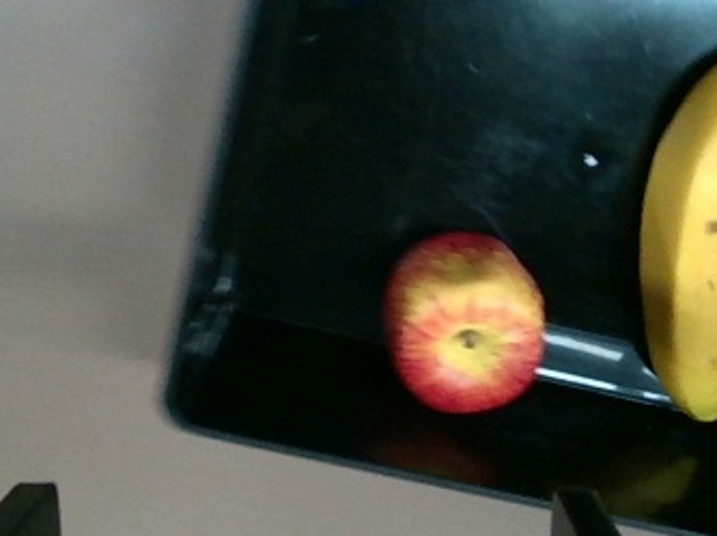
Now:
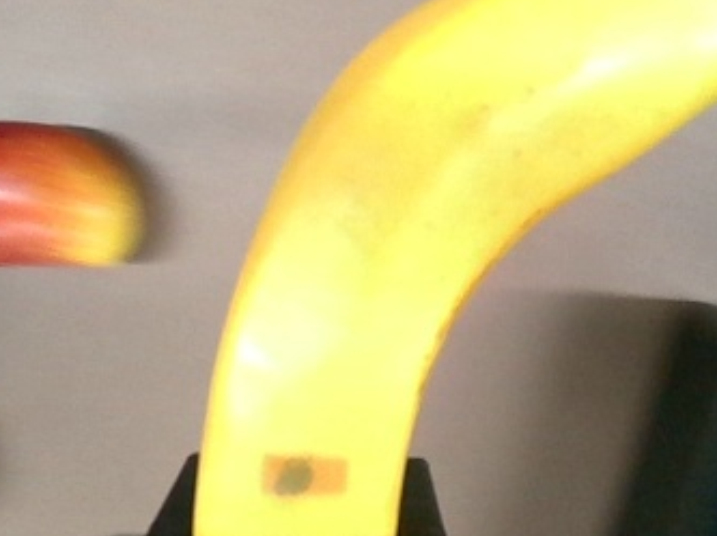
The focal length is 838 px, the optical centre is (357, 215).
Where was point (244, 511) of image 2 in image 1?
moved
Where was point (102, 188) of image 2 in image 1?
out of view
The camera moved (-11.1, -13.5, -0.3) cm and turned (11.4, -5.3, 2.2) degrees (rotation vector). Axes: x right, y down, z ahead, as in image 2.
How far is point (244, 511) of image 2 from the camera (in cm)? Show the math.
Match in image 1: it moved, so can't triangulate
Depth: about 11.8 cm
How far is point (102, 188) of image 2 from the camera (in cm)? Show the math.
Match in image 1: out of view, so can't triangulate
Depth: about 35.2 cm
